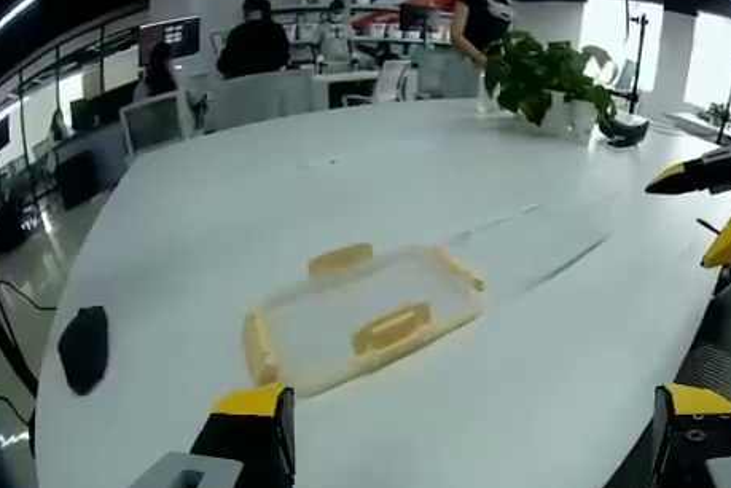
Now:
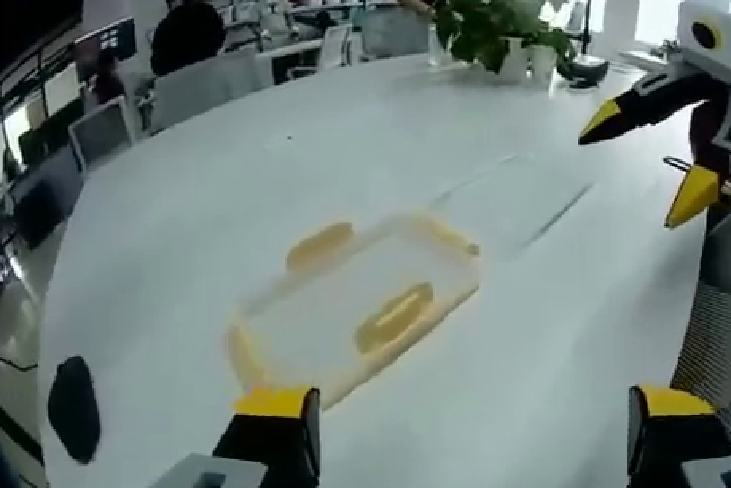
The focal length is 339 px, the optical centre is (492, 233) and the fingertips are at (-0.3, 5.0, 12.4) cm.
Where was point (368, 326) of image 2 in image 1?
[365, 332]
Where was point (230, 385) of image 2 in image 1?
[235, 360]
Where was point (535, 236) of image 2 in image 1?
[544, 279]
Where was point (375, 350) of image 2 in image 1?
[369, 352]
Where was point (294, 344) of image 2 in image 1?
[300, 338]
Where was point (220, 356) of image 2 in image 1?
[233, 336]
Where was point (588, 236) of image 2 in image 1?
[594, 284]
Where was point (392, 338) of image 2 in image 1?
[387, 345]
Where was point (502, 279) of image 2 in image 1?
[501, 313]
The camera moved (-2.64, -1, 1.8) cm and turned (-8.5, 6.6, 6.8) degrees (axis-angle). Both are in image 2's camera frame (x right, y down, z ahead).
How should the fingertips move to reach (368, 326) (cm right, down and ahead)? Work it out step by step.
Same point in image 1: (365, 332)
Lens distortion: small
Corrected for the turn = (365, 332) rotated by (8.5, -6.6, -6.8) degrees = (334, 299)
Parallax in x = 334 - 368 = -34 px
Pixels from centre = 334 - 492 = -158 px
Depth = (focal length * move right - pixels from centre * move ahead) / parallax = (339 * (-2.64) - (-158) * 1.8) / (-34) = (-894.96 - (-284.4)) / (-34) = -610.56 / (-34) = 18.0 cm
Right of the camera ≈ -7.1 cm
Down from the camera ≈ 5.3 cm
From the fingertips = (right, down, depth) - fingertips = (-7.1, 5.3, 18.0) - (-0.3, 5.0, 12.4) = (-6.8, 0.3, 5.6) cm
Would closing now pinch that exact spot? no
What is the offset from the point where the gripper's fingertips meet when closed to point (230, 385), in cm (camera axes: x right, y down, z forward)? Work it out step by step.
Same point in image 1: (235, 360)
Lens distortion: too large to triangulate
Estimated depth ≈ 15.6 cm
Right of the camera ≈ -17.4 cm
Down from the camera ≈ 10.1 cm
From the fingertips = (right, down, depth) - fingertips = (-17.4, 10.1, 15.6) - (-0.3, 5.0, 12.4) = (-17.1, 5.1, 3.2) cm
Would closing now pinch that exact spot? no
